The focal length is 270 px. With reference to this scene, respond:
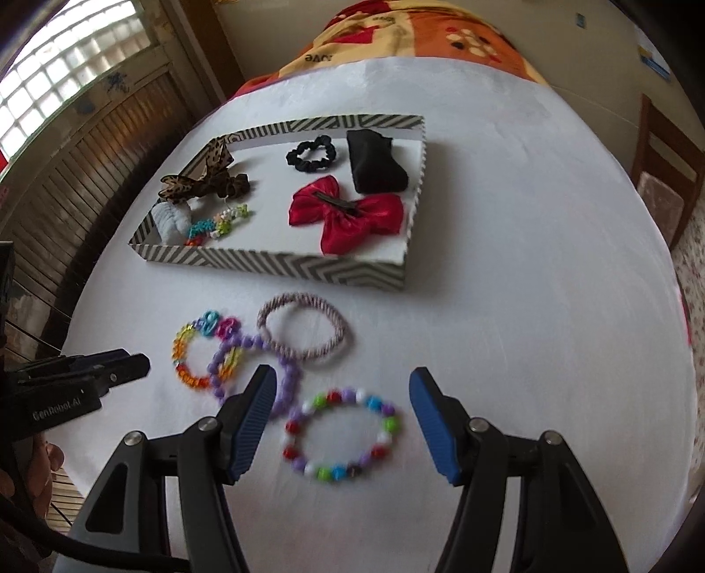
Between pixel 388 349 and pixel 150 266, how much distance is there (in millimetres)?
297

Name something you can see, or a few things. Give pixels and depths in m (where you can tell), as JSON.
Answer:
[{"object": "striped hair band", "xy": [304, 334]}, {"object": "wooden chair", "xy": [665, 176]}, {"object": "red bow", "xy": [347, 211], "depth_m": 0.220}, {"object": "rainbow bracelet", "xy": [180, 352]}, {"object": "purple bead bracelet", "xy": [287, 383]}, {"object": "white table", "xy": [528, 308], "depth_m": 0.166}]

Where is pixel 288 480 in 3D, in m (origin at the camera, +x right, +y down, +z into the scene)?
(-0.034, 0.117, 0.147)

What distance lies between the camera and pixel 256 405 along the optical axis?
91 millimetres

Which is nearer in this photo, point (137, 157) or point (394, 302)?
point (394, 302)

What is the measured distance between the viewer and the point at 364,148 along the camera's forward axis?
234 mm

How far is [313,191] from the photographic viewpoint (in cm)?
23.7

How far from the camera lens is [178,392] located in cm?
19.1

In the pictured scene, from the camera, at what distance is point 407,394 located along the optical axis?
160 mm

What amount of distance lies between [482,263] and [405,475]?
0.538ft

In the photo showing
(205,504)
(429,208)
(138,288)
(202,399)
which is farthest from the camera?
(138,288)

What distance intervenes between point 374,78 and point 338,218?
0.988 feet

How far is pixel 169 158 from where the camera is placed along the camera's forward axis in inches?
17.16

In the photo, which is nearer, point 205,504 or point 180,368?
point 205,504

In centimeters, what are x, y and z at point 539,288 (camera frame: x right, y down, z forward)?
(15.7, -1.0, 17.1)

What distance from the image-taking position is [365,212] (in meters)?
0.217

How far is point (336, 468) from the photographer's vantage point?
0.140 metres

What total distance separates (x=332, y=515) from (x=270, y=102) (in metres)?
0.554
